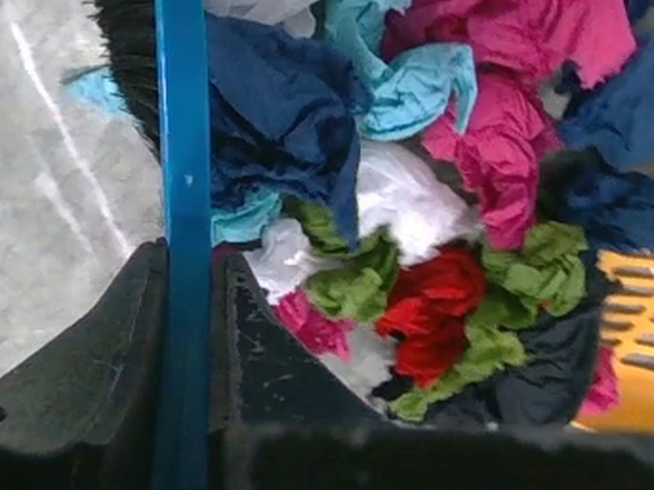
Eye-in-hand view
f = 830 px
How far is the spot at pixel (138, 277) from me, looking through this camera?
Approx. 12.0 cm
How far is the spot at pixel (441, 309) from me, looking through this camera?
Approx. 24.5 cm
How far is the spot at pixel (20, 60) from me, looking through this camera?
Approx. 20.7 cm
